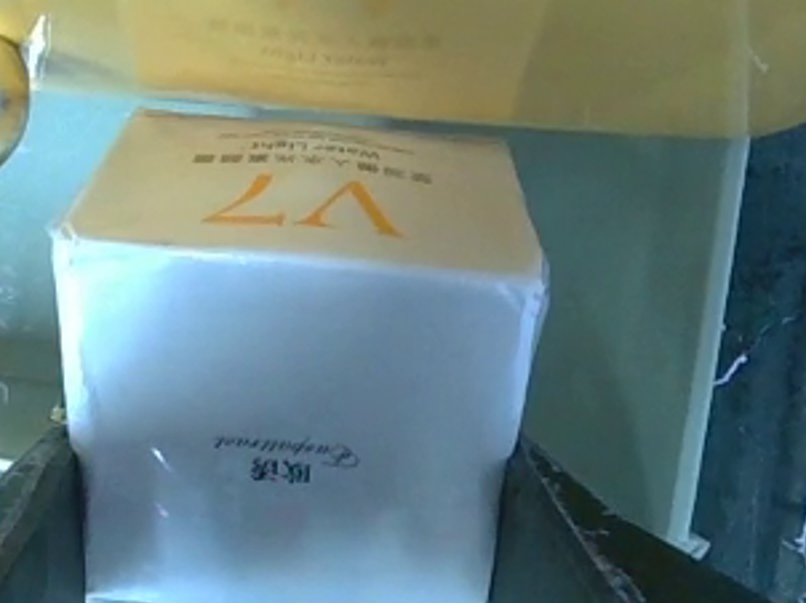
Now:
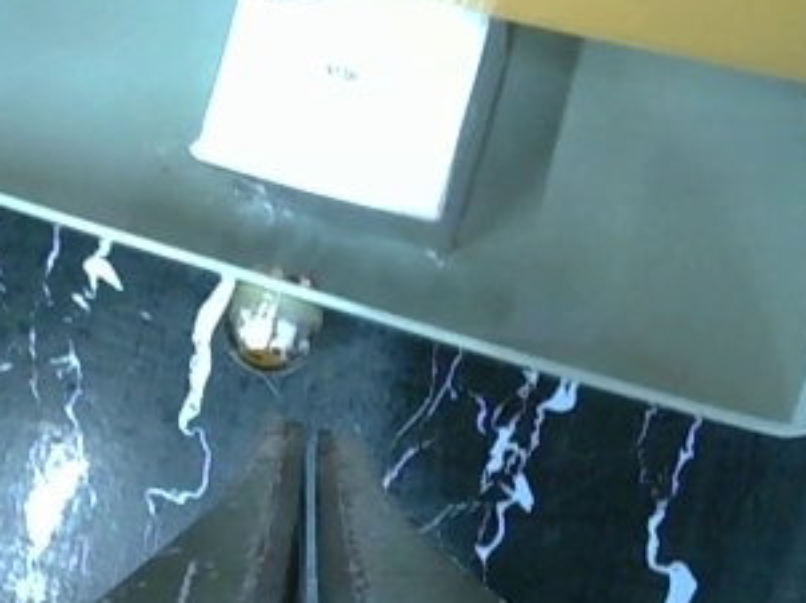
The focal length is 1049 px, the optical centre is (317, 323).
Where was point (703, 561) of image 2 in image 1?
hidden
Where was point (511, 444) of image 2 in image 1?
hidden
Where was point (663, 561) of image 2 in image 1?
out of view
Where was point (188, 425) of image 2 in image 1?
hidden
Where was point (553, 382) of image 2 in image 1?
hidden
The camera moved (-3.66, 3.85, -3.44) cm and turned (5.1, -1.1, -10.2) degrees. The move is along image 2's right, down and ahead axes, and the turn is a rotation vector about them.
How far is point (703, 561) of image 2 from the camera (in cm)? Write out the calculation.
Match in image 1: hidden, so can't triangulate
Depth by eye ≈ 27.4 cm
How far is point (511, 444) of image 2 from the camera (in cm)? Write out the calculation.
Match in image 1: hidden, so can't triangulate
Depth by eye ≈ 28.5 cm
